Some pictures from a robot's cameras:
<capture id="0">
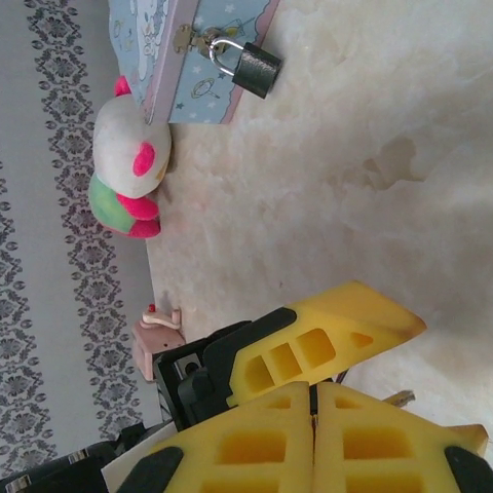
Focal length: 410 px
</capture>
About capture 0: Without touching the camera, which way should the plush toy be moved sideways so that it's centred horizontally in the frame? right
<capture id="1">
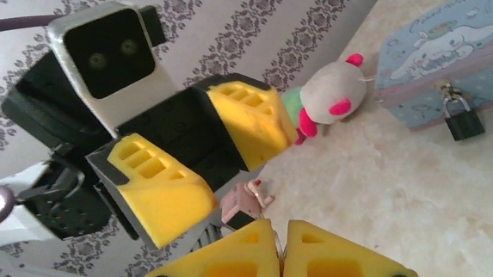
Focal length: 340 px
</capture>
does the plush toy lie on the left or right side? right
